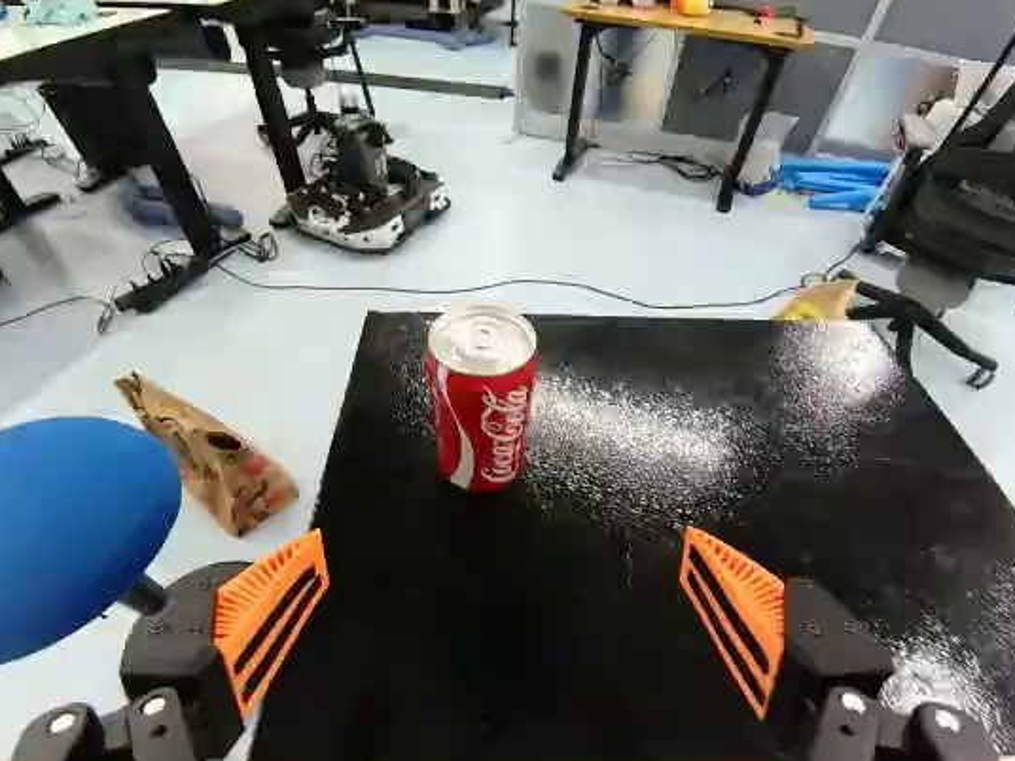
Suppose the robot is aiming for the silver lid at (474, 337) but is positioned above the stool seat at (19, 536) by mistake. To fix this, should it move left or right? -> right
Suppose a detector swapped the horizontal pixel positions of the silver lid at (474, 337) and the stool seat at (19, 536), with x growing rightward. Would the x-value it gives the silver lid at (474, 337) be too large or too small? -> too small
